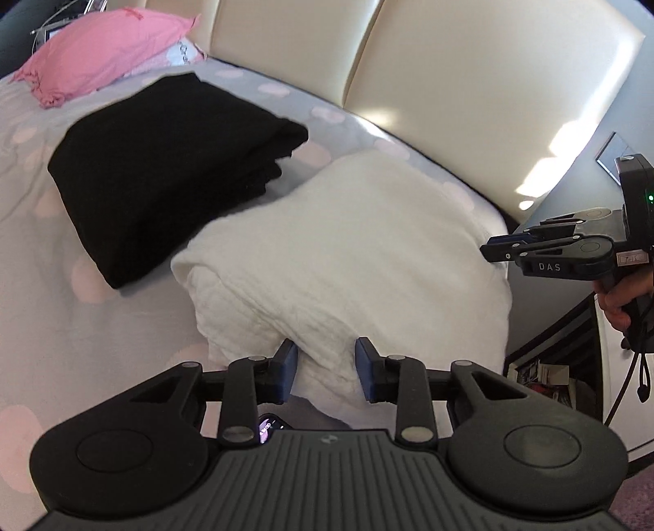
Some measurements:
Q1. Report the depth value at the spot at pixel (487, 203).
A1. It's about 0.538m away.

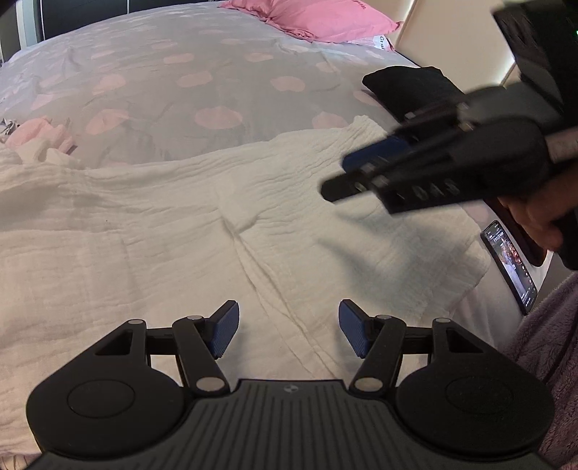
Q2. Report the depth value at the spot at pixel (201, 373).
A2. It's about 0.065m away.

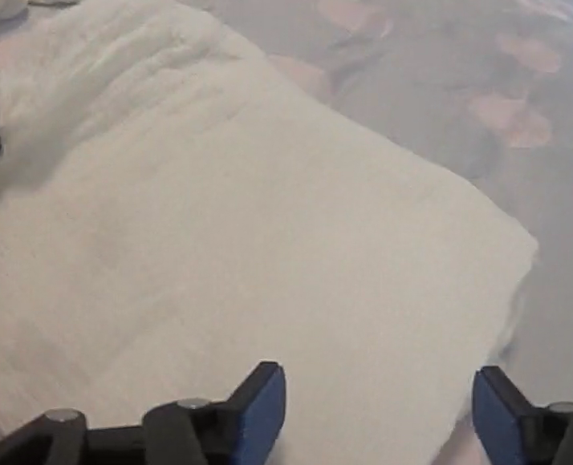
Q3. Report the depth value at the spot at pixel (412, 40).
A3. It's about 0.514m away.

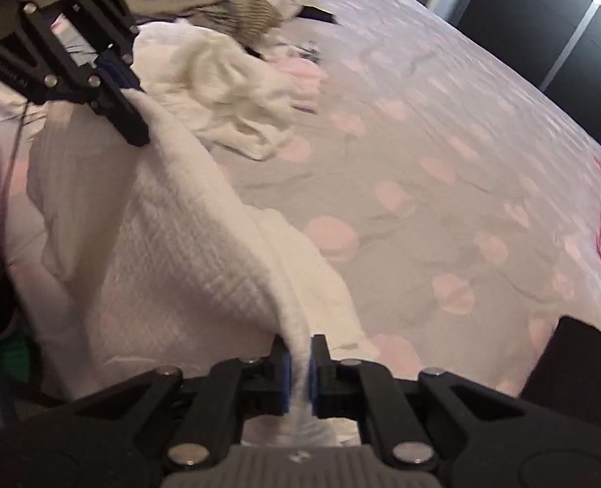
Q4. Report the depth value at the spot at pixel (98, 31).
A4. It's about 0.180m away.

